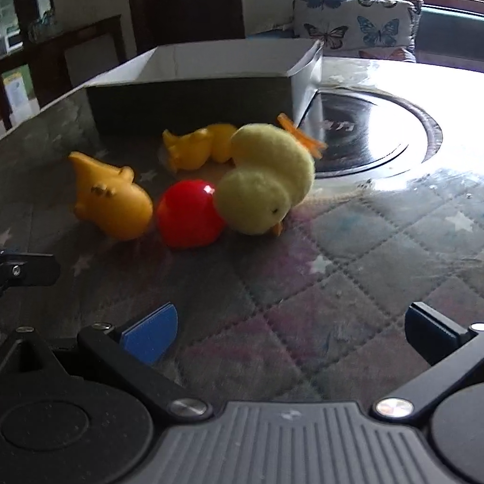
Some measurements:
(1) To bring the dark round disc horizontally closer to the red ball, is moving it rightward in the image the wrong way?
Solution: yes
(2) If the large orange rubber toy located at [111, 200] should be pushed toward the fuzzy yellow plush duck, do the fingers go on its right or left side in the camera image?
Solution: left
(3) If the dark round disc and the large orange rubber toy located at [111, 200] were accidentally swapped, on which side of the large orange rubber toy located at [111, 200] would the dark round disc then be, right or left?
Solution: left
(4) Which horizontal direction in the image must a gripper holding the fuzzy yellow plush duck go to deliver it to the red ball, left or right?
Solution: left
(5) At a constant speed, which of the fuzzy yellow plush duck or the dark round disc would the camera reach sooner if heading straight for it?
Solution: the fuzzy yellow plush duck
